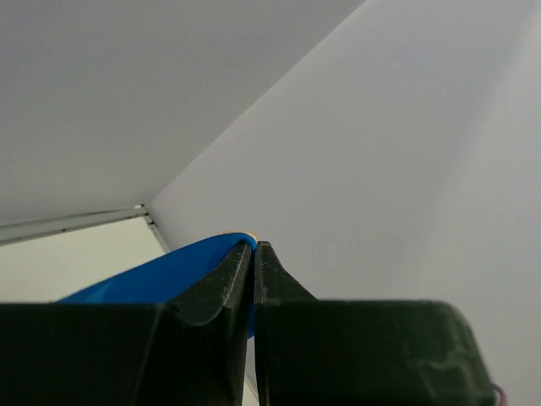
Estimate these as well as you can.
Compute the depth of point x=261, y=23 in camera coordinates.
[A] 25.3 centimetres
[B] 12.5 centimetres
[C] 51.4 centimetres
-> [C] 51.4 centimetres
Order point x=300, y=222 and point x=441, y=104 by distance to the camera: which is closest?
[A] point x=300, y=222
[B] point x=441, y=104
-> [B] point x=441, y=104
Estimate the distance between the camera and point x=329, y=245.
[A] 109.8 centimetres
[B] 74.4 centimetres
-> [B] 74.4 centimetres
Depth reading at point x=199, y=192?
[A] 235.2 centimetres
[B] 141.7 centimetres
[C] 85.4 centimetres
[D] 390.4 centimetres
-> [C] 85.4 centimetres
Give me the range from the camera to point x=77, y=31.
[A] 34.1 centimetres
[B] 16.4 centimetres
-> [A] 34.1 centimetres
